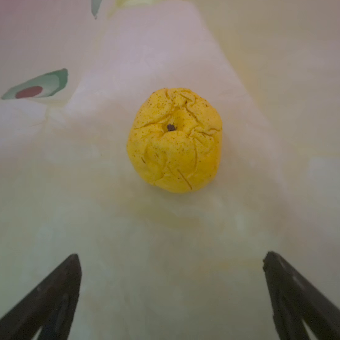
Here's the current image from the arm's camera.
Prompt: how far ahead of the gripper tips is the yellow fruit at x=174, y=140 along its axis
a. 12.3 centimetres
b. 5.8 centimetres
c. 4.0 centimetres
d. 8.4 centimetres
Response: b. 5.8 centimetres

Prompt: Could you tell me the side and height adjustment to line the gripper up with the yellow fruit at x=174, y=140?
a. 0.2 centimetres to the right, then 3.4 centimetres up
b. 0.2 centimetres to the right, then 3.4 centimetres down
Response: a. 0.2 centimetres to the right, then 3.4 centimetres up

